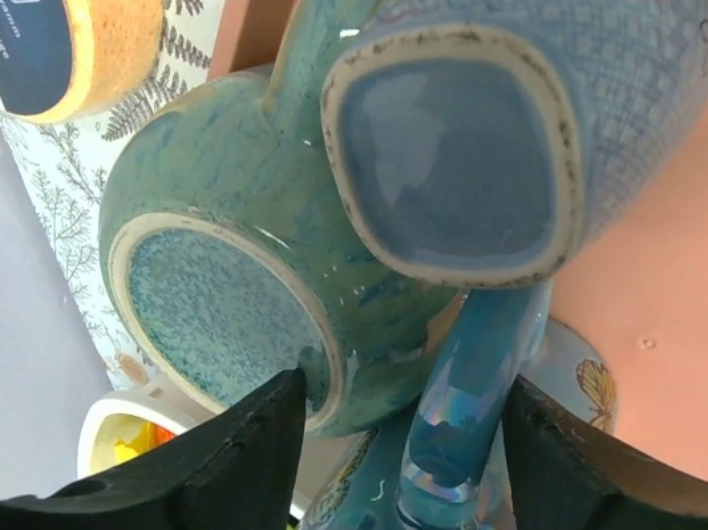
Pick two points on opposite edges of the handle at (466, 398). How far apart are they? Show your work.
Actual size ≈ 1.6 cm
Opposite edges: (427, 384), (501, 411)
Apparent size = sqrt((501 - 427)^2 + (411 - 384)^2) = 79 px
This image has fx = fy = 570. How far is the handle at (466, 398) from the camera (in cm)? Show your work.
Distance = focal length * actual size / apparent size = 570 * 1.6 / 79 = 11.5 cm
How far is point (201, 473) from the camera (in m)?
0.079
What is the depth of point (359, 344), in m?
0.127
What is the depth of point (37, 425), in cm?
39.3
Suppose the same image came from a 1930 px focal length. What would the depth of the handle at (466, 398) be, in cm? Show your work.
Distance = focal length * actual size / apparent size = 1930 * 1.6 / 79 = 39.1 cm
